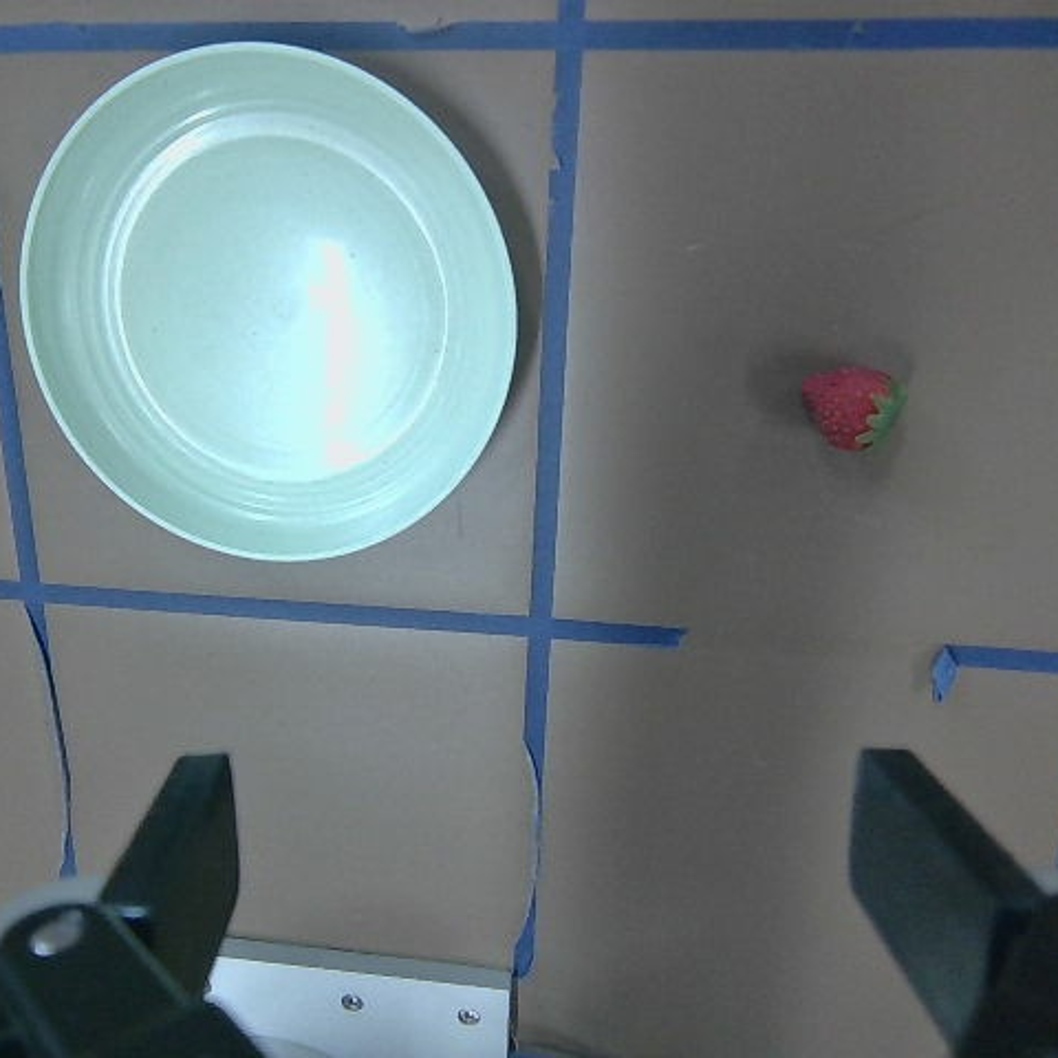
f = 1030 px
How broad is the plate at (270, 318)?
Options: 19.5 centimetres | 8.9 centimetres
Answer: 19.5 centimetres
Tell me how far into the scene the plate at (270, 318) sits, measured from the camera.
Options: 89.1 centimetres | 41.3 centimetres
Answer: 41.3 centimetres
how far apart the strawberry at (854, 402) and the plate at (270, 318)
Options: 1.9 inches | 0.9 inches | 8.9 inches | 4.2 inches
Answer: 8.9 inches
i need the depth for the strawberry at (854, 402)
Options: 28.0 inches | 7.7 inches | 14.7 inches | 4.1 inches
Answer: 14.7 inches
